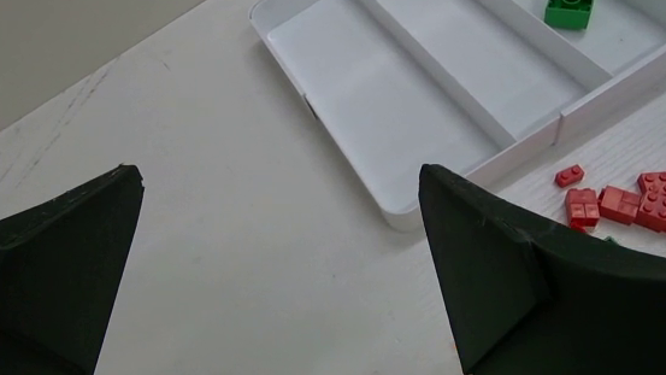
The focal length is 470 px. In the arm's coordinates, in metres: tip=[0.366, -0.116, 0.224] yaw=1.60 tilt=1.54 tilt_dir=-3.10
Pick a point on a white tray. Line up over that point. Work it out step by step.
White tray: at (424, 57)
Where the gripper would land: (392, 330)
Error right in the image: about 0.058 m
Error up in the image: about 0.205 m
Image right, in the arm's axes = (cos(yaw), sin(yaw)) = (cos(1.60), sin(1.60)) = (-0.029, 1.000)
Image up, in the arm's axes = (-sin(yaw), cos(yaw)) = (-1.000, -0.029)
Move = error right * image right + error up * image up = 0.058 * (-0.029, 1.000) + 0.205 * (-1.000, -0.029) = (-0.207, 0.052) m
New position = tip + move = (0.366, -0.116) + (-0.207, 0.052) = (0.159, -0.064) m
Distance to move = sqrt((-0.207)^2 + 0.052^2) = 0.213 m
Lined up already (within 0.02 m)? 0.213 >= 0.02, so no
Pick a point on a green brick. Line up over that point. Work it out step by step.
Green brick: at (571, 1)
Where the gripper would land: (392, 330)
Error right in the image: about 0.181 m
Error up in the image: about 0.230 m
Image right, in the arm's axes = (cos(yaw), sin(yaw)) = (cos(1.60), sin(1.60)) = (-0.029, 1.000)
Image up, in the arm's axes = (-sin(yaw), cos(yaw)) = (-1.000, -0.029)
Move = error right * image right + error up * image up = 0.181 * (-0.029, 1.000) + 0.230 * (-1.000, -0.029) = (-0.235, 0.174) m
New position = tip + move = (0.366, -0.116) + (-0.235, 0.174) = (0.131, 0.058) m
Distance to move = sqrt((-0.235)^2 + 0.174^2) = 0.292 m
Lined up already (within 0.02 m)? 0.292 >= 0.02, so no
